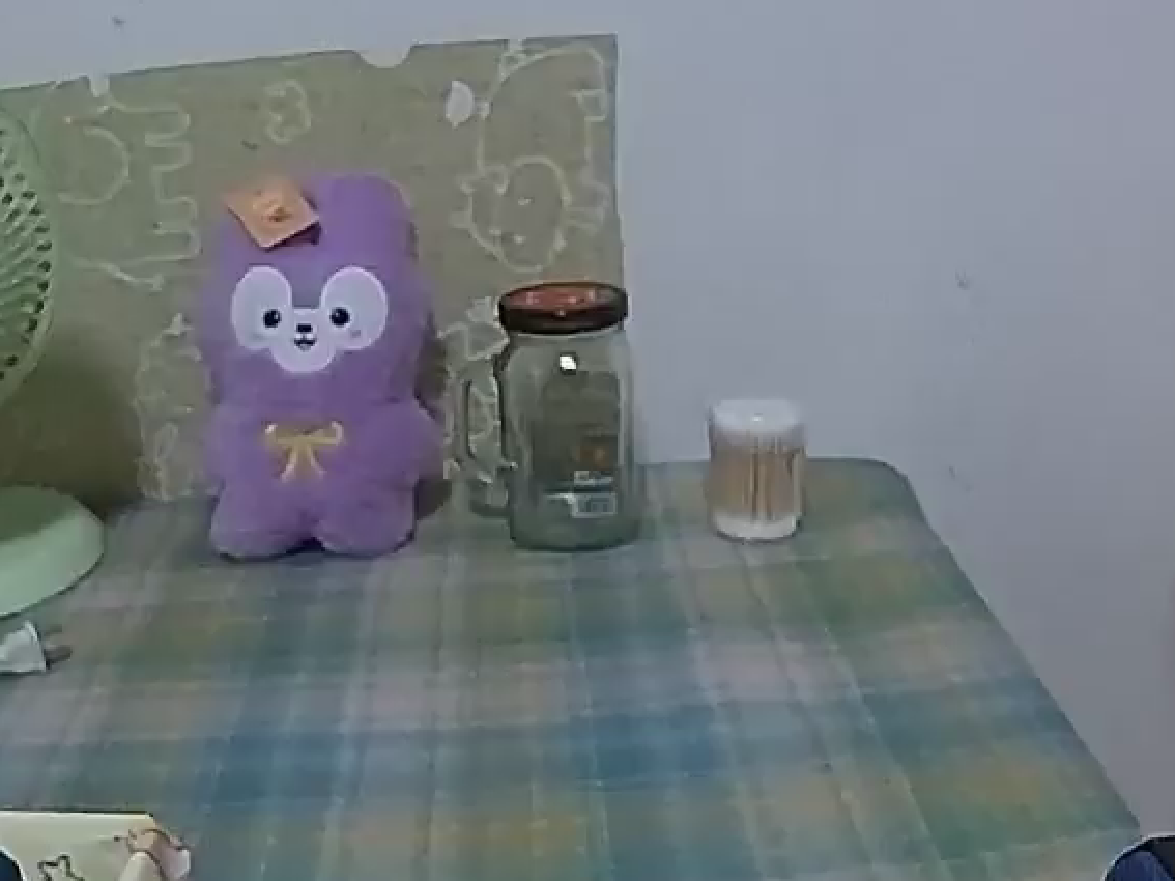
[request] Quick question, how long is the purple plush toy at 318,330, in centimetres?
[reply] 22.5 centimetres
